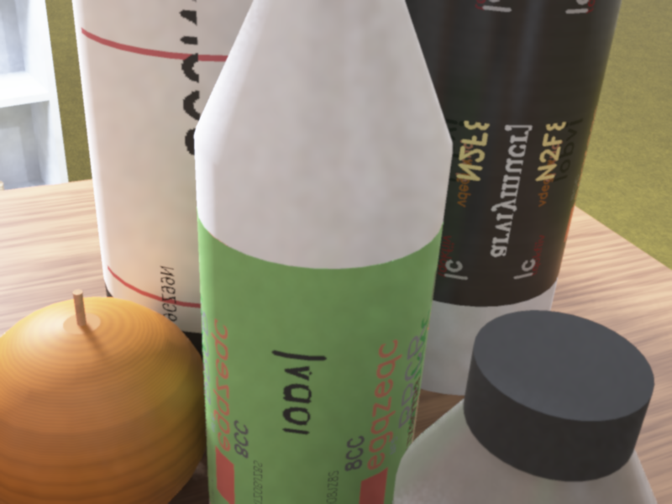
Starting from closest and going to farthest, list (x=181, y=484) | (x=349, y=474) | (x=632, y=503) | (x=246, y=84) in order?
1. (x=632, y=503)
2. (x=246, y=84)
3. (x=349, y=474)
4. (x=181, y=484)

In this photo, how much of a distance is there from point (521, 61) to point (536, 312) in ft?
0.357

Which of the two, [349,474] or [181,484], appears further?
[181,484]

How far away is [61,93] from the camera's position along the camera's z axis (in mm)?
2424

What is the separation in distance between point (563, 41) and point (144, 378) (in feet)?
0.499

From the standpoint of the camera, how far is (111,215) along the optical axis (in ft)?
0.806

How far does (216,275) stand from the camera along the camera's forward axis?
0.573 ft

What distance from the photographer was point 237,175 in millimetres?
157

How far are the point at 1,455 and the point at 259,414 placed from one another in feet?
0.229

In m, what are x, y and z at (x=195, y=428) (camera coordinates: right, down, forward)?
(-0.039, 0.049, 0.217)

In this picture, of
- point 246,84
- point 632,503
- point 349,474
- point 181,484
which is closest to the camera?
point 632,503

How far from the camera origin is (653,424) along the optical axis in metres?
0.284

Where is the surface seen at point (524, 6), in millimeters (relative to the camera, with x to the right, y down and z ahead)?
(53, -69, 221)

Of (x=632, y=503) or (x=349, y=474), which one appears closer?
(x=632, y=503)

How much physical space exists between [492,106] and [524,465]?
13.6cm

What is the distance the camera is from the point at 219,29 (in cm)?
20.3

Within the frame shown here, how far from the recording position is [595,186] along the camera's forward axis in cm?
203.3

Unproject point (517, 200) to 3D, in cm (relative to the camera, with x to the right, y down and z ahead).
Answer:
(5.9, -1.7, 25.3)

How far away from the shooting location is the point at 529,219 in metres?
0.258

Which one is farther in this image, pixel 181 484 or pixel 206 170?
pixel 181 484

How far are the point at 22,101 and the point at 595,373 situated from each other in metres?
1.653

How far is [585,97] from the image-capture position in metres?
0.245

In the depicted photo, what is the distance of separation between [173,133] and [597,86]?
134mm
